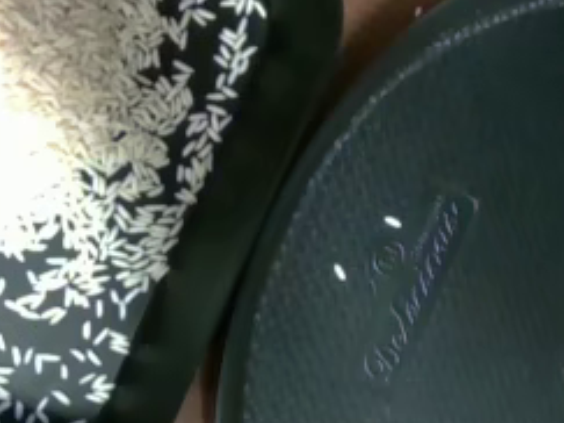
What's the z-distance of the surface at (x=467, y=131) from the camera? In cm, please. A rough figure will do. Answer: 30 cm.
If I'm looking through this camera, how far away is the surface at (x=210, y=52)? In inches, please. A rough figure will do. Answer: 10 in.
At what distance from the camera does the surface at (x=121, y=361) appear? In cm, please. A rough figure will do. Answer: 26 cm.
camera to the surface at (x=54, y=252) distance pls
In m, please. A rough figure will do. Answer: 0.25 m.
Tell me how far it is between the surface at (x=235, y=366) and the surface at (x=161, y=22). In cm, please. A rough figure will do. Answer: 12 cm.
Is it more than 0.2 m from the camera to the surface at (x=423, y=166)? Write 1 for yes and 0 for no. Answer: 1
